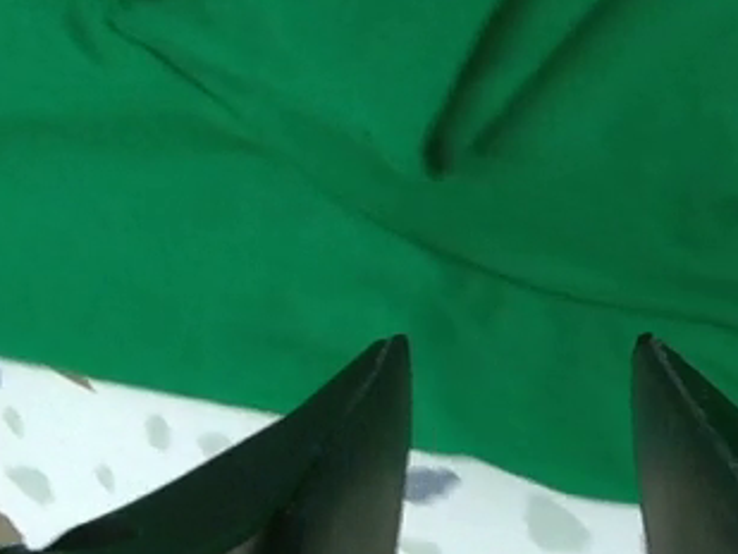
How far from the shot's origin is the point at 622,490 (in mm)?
230

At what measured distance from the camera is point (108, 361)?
269 millimetres

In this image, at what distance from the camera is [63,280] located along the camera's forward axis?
26.3 cm

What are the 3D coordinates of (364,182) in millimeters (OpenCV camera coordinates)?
(-1, -22, 220)

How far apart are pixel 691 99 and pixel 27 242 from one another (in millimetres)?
173

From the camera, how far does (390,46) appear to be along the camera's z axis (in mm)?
200

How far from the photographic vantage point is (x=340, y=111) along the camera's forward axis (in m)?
0.209

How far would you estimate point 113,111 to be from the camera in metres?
0.238

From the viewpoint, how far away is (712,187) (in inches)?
7.71

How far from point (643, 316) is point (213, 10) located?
11.9 cm

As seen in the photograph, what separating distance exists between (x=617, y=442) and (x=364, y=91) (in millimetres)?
104

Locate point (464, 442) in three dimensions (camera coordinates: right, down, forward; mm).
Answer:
(24, 42, 236)

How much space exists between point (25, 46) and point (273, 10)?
6.7cm

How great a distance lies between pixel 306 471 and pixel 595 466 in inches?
5.98

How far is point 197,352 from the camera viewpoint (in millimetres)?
258

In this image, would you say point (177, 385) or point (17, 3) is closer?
point (17, 3)

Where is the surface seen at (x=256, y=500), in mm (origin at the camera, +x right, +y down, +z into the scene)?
(-10, 20, 87)

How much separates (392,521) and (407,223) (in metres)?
0.095

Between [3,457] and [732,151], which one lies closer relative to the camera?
[732,151]

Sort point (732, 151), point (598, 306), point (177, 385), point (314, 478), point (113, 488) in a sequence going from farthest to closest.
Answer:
point (113, 488) > point (177, 385) > point (598, 306) > point (732, 151) > point (314, 478)

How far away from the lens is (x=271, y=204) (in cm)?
23.3

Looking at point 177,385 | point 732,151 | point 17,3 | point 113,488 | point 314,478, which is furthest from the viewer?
point 113,488

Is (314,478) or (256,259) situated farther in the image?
(256,259)
